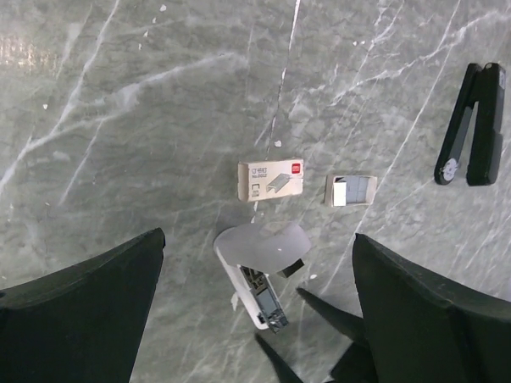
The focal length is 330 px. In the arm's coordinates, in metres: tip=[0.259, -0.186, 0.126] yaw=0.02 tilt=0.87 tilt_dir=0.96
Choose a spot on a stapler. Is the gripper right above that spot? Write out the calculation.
Stapler: at (483, 86)
Where the gripper would land: (173, 195)
Error right in the image ~ 0.365 m
Error up in the image ~ 0.098 m
Image right, in the arm's axes = (cos(yaw), sin(yaw)) = (cos(0.02), sin(0.02)) = (1.000, 0.020)
Image up, in the arm's axes = (-sin(yaw), cos(yaw)) = (-0.020, 1.000)
Move = error right * image right + error up * image up = 0.365 * (1.000, 0.020) + 0.098 * (-0.020, 1.000) = (0.363, 0.105) m
Target = tip + move = (0.259, -0.186) + (0.363, 0.105) = (0.622, -0.081) m
Length of the move = sqrt(0.363**2 + 0.105**2) = 0.378 m
Lined up (within 0.02 m)? 0.378 >= 0.02, so no
